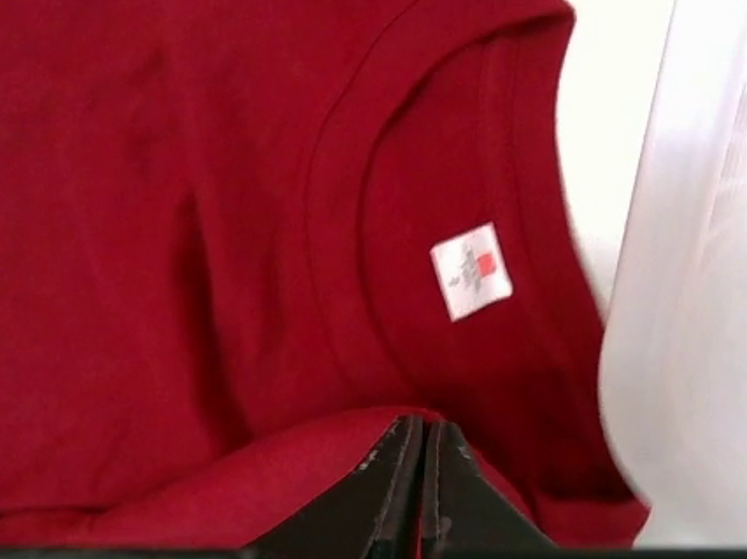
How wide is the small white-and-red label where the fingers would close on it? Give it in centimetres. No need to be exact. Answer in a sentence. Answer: That'd be about 2 cm.
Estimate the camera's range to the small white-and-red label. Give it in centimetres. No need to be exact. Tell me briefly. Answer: Estimated at 24 cm.
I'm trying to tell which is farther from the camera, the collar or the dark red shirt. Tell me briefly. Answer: The dark red shirt, by depth.
